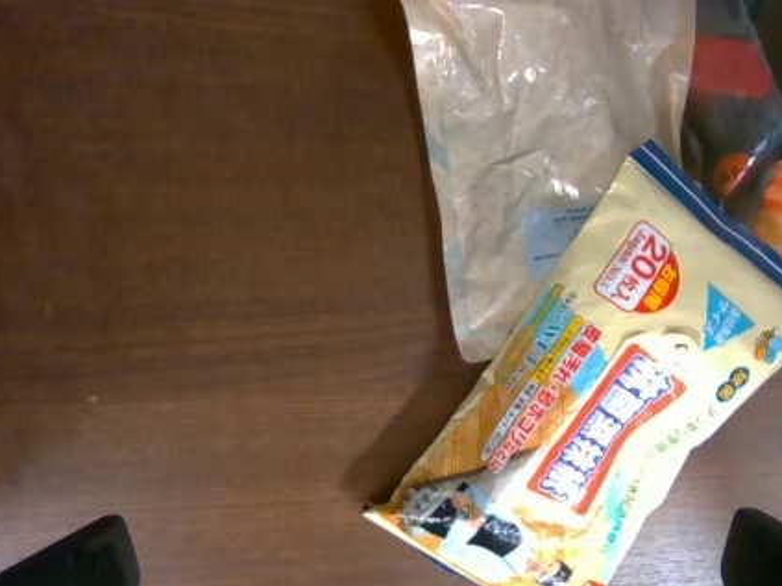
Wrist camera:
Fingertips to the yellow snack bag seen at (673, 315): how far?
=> 21.5 centimetres
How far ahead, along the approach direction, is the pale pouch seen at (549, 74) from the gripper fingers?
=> 24.0 centimetres
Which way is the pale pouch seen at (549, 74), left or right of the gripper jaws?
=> right
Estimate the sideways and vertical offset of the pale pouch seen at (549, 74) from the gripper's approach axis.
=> 5.6 centimetres right; 5.8 centimetres up
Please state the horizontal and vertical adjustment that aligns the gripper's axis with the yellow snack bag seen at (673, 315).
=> 11.0 centimetres right; 4.1 centimetres down
